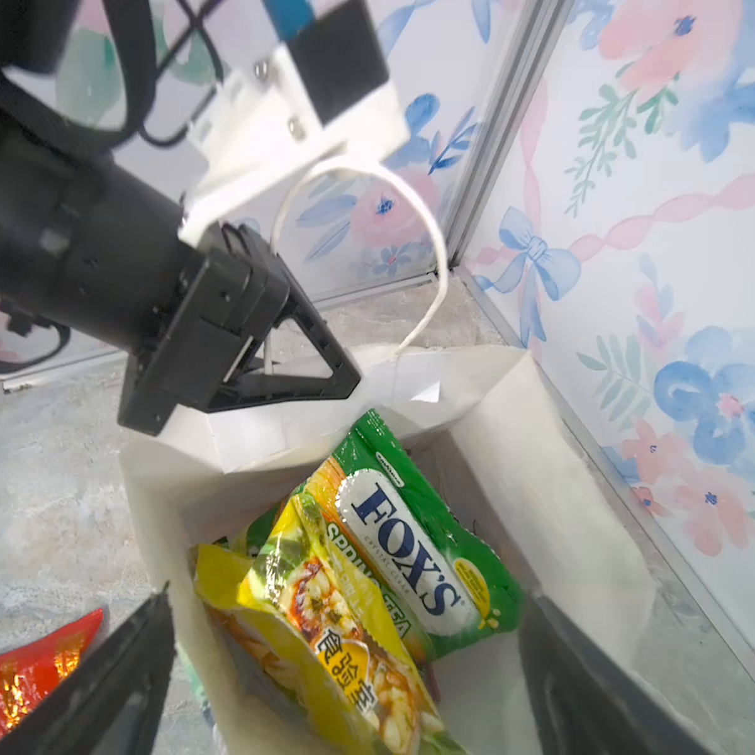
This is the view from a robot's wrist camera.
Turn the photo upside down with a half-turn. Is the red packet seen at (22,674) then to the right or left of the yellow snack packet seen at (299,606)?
right

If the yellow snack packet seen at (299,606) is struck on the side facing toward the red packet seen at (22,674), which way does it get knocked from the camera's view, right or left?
right

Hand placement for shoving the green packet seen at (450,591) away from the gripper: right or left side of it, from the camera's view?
left

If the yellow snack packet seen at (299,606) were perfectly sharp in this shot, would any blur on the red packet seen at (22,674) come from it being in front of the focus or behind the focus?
behind the focus

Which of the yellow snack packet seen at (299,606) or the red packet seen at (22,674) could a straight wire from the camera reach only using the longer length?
the red packet

